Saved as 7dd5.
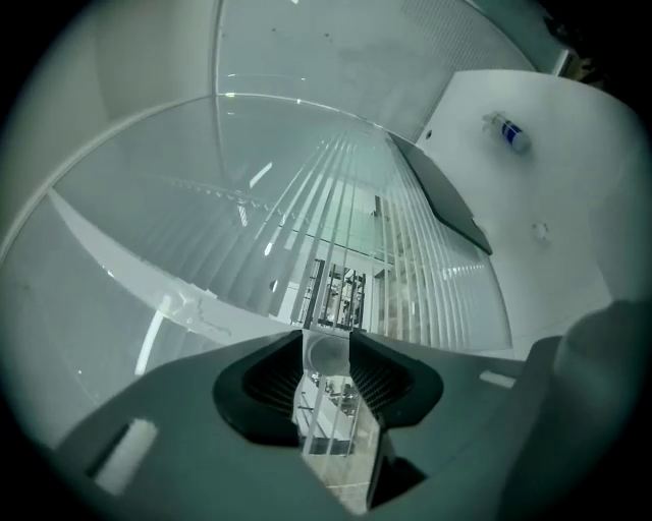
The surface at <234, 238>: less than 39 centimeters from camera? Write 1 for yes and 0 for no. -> 1
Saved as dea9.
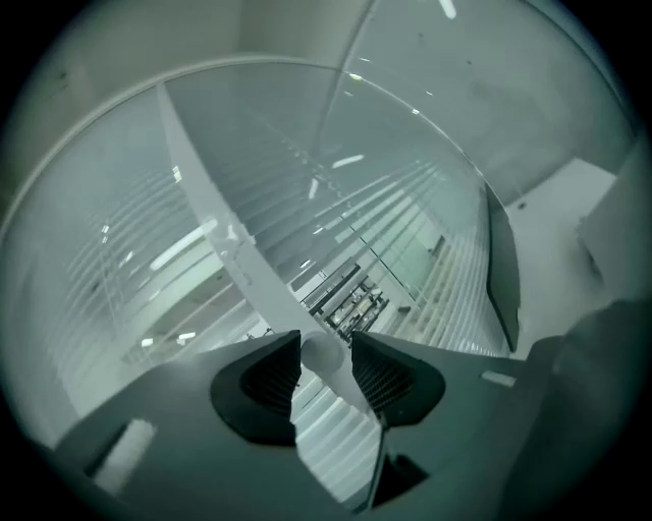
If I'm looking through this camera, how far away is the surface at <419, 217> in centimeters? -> 27.1 centimeters.
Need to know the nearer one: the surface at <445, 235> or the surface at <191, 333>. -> The surface at <191, 333>.
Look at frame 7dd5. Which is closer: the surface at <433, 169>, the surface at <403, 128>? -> The surface at <433, 169>.
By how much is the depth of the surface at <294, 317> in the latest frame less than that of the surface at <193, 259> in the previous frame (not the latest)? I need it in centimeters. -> 3.0 centimeters.
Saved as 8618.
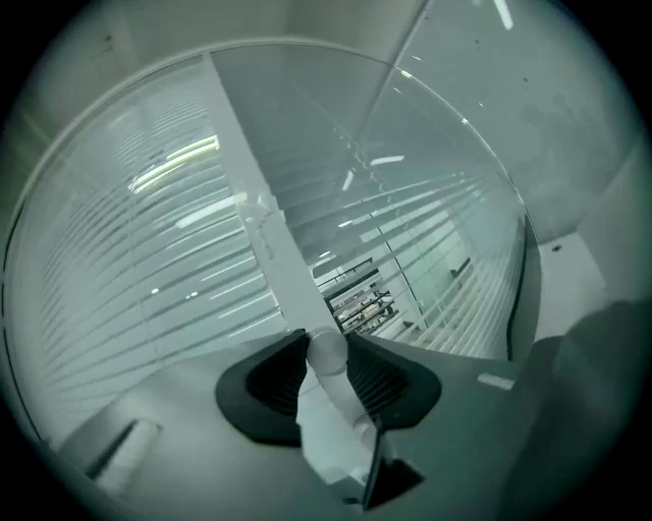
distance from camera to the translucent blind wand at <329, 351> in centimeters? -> 9.9 centimeters.
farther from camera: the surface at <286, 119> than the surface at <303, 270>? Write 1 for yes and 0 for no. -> 1
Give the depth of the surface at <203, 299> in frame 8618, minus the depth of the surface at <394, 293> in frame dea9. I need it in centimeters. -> -7.2 centimeters.
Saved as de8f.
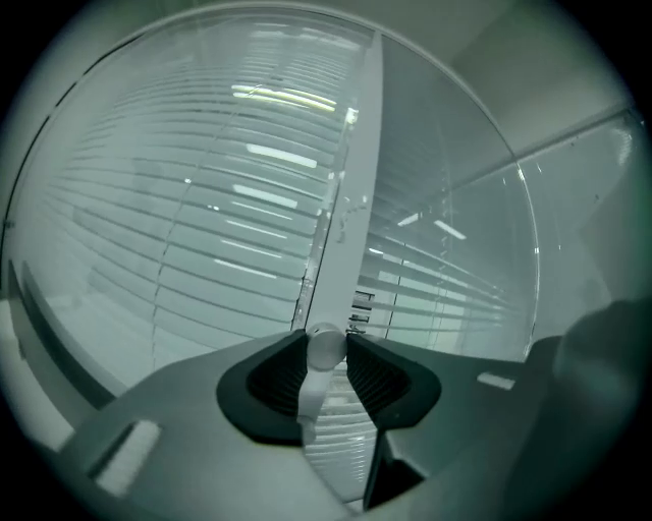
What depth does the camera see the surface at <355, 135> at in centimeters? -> 14.8 centimeters.
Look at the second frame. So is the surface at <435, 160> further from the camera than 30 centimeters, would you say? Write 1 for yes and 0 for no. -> 1
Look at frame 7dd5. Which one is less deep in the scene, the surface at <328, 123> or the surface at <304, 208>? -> The surface at <304, 208>.
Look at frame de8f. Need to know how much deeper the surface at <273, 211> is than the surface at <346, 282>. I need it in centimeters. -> 2.4 centimeters.
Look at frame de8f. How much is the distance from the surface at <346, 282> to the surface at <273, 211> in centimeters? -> 9.5 centimeters.
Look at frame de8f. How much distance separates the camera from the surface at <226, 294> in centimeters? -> 12.5 centimeters.
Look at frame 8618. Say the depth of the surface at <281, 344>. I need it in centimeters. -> 7.7 centimeters.
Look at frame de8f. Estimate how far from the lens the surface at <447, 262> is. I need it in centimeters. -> 20.2 centimeters.
